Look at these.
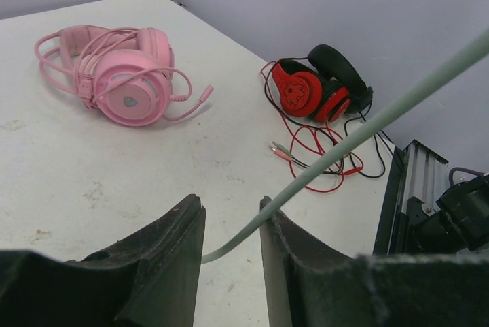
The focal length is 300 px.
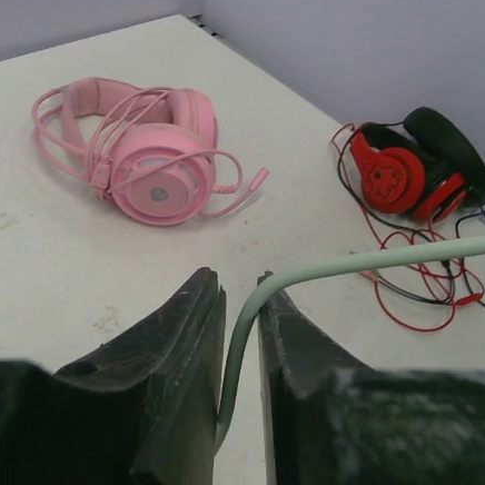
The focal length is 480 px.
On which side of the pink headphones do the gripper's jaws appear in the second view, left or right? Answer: right
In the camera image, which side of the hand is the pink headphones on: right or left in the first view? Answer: left
